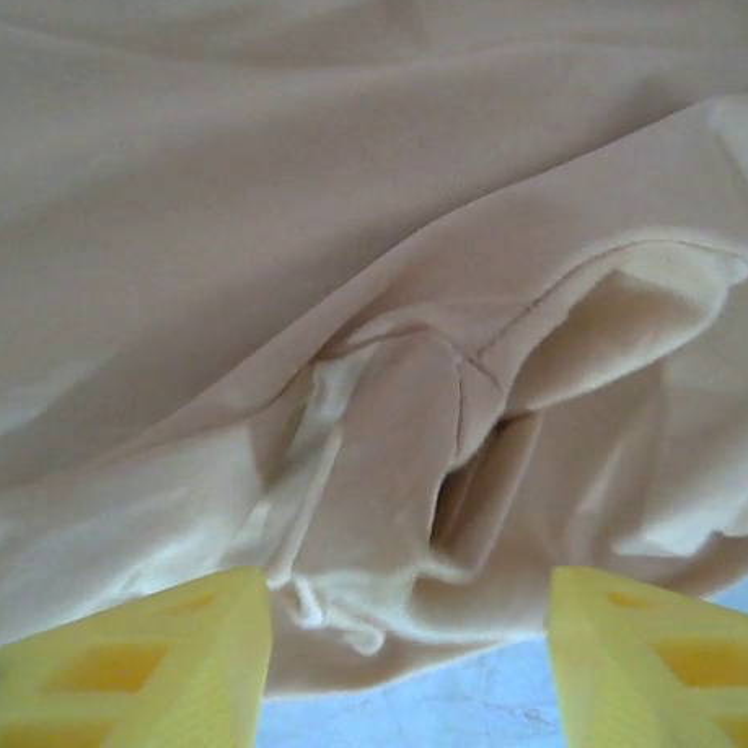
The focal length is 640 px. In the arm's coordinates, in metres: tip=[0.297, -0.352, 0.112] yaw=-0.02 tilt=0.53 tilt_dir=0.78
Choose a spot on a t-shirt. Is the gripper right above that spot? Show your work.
T-shirt: at (299, 212)
Where the gripper would land: (337, 524)
Gap right in the image: about 0.004 m
Gap up in the image: about 0.066 m
Image right, in the arm's axes = (cos(yaw), sin(yaw)) = (cos(-0.02), sin(-0.02)) = (1.000, -0.020)
Image up, in the arm's axes = (-sin(yaw), cos(yaw)) = (0.020, 1.000)
Move = gap right * image right + gap up * image up = 0.004 * (1.000, -0.020) + 0.066 * (0.020, 1.000) = (0.005, 0.066) m
Target = tip + move = (0.297, -0.352) + (0.005, 0.066) = (0.302, -0.286) m
Length of the move = sqrt(0.005^2 + 0.066^2) = 0.066 m
Lined up (within 0.02 m)? 0.066 >= 0.02, so no
